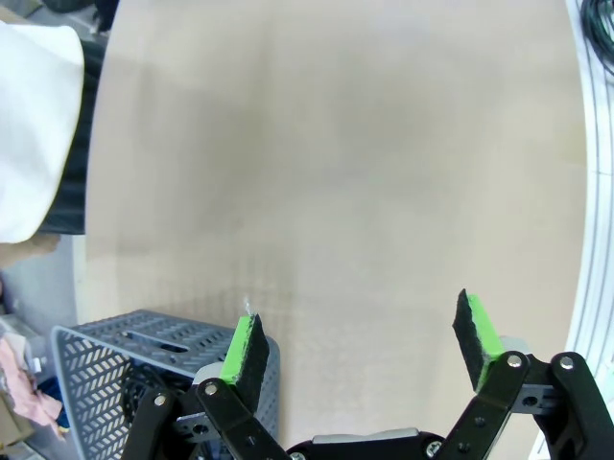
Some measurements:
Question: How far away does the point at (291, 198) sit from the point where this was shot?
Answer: 33.9 centimeters, roughly.

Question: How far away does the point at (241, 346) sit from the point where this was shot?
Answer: 11.2 centimeters, roughly.

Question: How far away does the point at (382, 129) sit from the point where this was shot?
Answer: 31.4 centimeters, roughly.

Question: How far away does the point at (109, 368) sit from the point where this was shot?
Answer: 35.7 centimeters, roughly.

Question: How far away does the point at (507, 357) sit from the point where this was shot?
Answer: 8.5 centimeters, roughly.

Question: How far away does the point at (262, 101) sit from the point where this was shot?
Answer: 34.0 centimeters, roughly.

